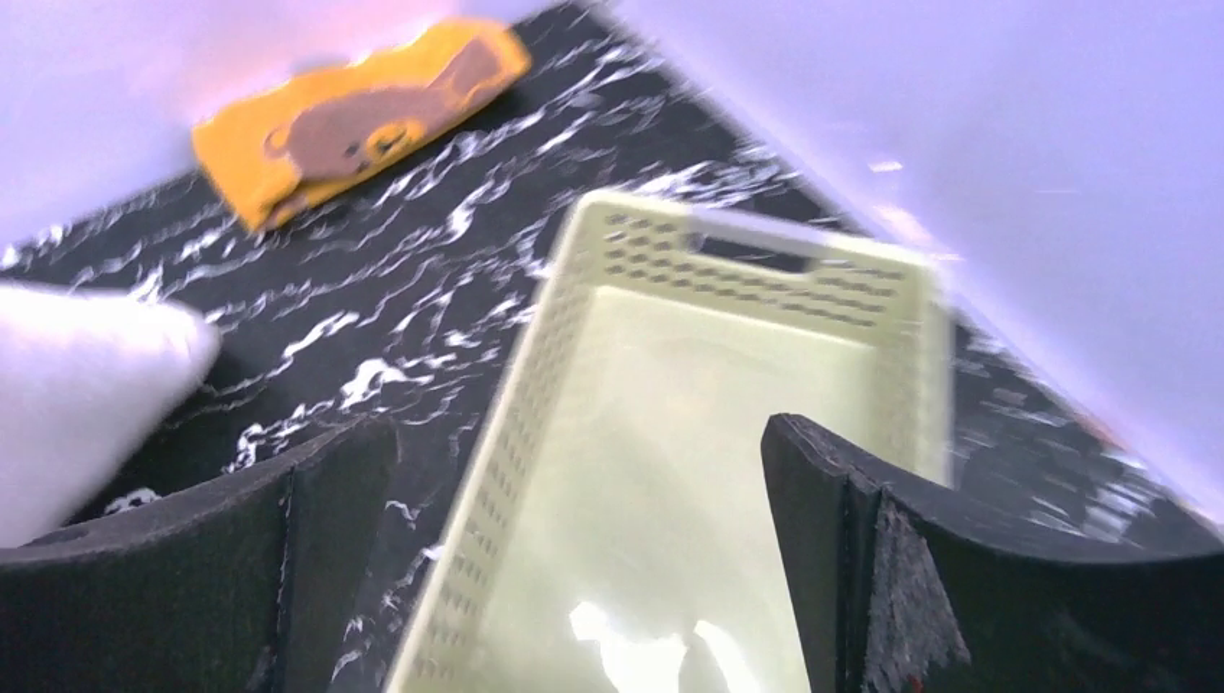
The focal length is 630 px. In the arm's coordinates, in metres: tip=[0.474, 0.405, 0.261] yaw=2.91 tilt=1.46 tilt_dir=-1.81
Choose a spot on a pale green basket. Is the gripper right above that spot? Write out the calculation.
Pale green basket: at (605, 585)
Where the gripper would land: (596, 611)
Gap right in the image ≈ 0.005 m
Gap up in the image ≈ 0.014 m
Image right, in the arm's axes = (cos(yaw), sin(yaw)) = (cos(2.91), sin(2.91)) = (-0.973, 0.230)
Image up, in the arm's axes = (-sin(yaw), cos(yaw)) = (-0.230, -0.973)
Move = gap right × image right + gap up × image up = 0.005 × (-0.973, 0.230) + 0.014 × (-0.230, -0.973) = (-0.008, -0.012) m
New position = tip + move = (0.474, 0.405) + (-0.008, -0.012) = (0.466, 0.393) m
Distance to move = √((-0.008)² + (-0.012)²) = 0.014 m
Lined up (within 0.02 m)? 0.014 < 0.02, so yes
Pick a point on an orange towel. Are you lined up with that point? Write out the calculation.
Orange towel: at (295, 143)
Where the gripper would land: (596, 611)
Gap right in the image ≈ -0.223 m
Gap up in the image ≈ 0.323 m
Image right, in the arm's axes = (cos(yaw), sin(yaw)) = (cos(2.91), sin(2.91)) = (-0.973, 0.230)
Image up, in the arm's axes = (-sin(yaw), cos(yaw)) = (-0.230, -0.973)
Move = gap right × image right + gap up × image up = -0.223 × (-0.973, 0.230) + 0.323 × (-0.230, -0.973) = (0.143, -0.366) m
New position = tip + move = (0.474, 0.405) + (0.143, -0.366) = (0.617, 0.039) m
Distance to move = √(0.143² + (-0.366)²) = 0.393 m
Lined up (within 0.02 m)? 0.393 ≥ 0.02, so no
